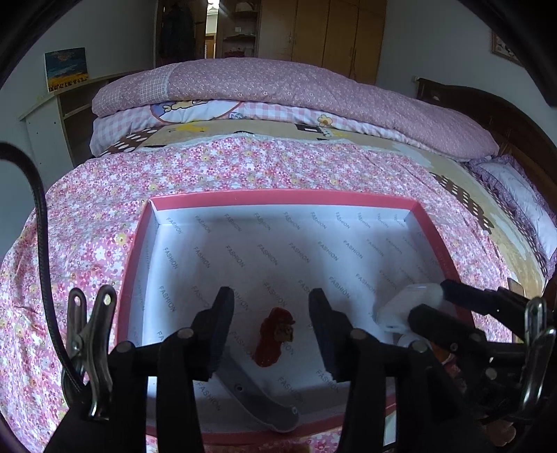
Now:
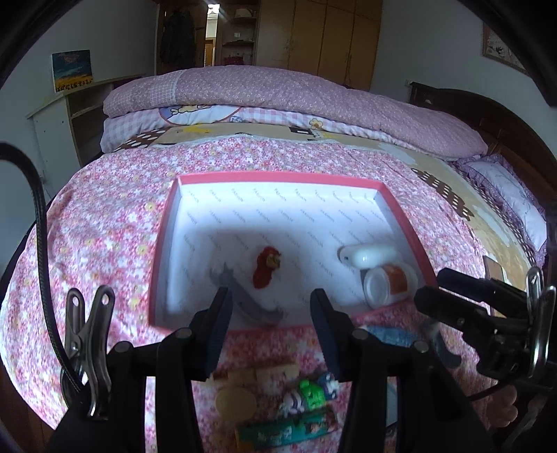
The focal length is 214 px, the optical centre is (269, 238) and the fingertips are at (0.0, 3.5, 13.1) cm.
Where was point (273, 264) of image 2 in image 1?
[284, 337]
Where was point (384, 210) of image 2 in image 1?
[418, 236]
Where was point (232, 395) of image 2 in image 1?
out of view
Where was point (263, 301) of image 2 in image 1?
[270, 385]
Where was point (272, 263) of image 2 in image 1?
[282, 335]
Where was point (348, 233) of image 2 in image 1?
[380, 274]
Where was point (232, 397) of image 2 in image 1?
out of view
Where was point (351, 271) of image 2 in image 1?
[383, 331]
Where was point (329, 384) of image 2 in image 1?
out of view
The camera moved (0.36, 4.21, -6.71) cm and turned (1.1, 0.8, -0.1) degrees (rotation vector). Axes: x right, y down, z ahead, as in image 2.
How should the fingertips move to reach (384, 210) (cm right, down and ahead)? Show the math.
Match in image 1: (418, 236)
Lens distortion: too large to triangulate
Estimated depth ≈ 27.1 cm
Right of the camera ≈ 16.5 cm
Down from the camera ≈ -3.9 cm
From the fingertips = (right, down, depth) − fingertips = (16.5, -3.9, 27.1) − (0.0, 3.5, 13.1) = (16.5, -7.4, 14.0) cm
Is that point where the fingertips would close? no
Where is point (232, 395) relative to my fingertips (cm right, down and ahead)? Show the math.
Match in image 1: out of view, so can't triangulate
Estimated depth ≈ 12.5 cm
Right of the camera ≈ -2.7 cm
Down from the camera ≈ 11.6 cm
From the fingertips = (right, down, depth) − fingertips = (-2.7, 11.6, 12.5) − (0.0, 3.5, 13.1) = (-2.7, 8.1, -0.6) cm
Is that point where the fingertips would close? no
